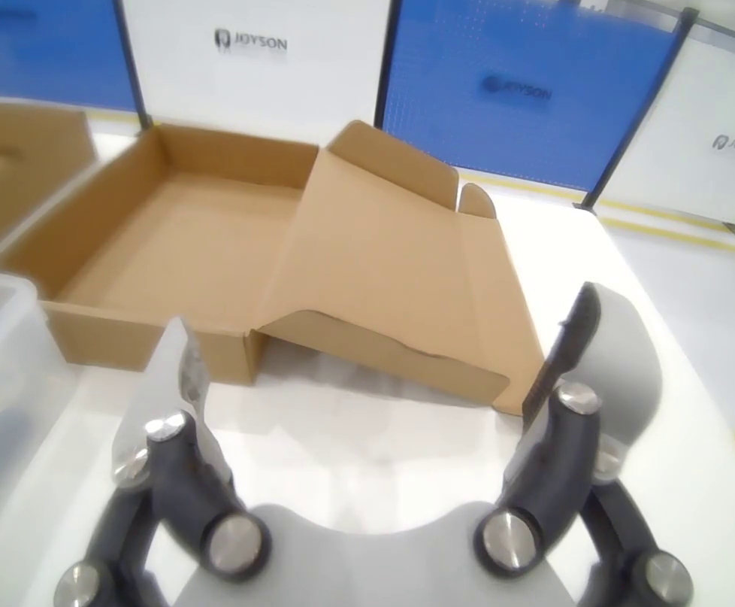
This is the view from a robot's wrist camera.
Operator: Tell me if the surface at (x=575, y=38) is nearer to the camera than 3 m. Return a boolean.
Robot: True
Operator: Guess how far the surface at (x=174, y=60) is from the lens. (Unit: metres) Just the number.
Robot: 2.038
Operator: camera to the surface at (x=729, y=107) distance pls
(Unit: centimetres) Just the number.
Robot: 193.1
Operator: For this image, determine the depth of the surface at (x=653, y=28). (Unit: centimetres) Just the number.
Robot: 169.9
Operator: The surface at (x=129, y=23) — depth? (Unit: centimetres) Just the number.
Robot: 191.7
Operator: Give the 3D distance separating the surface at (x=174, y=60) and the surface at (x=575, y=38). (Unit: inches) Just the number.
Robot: 88.0
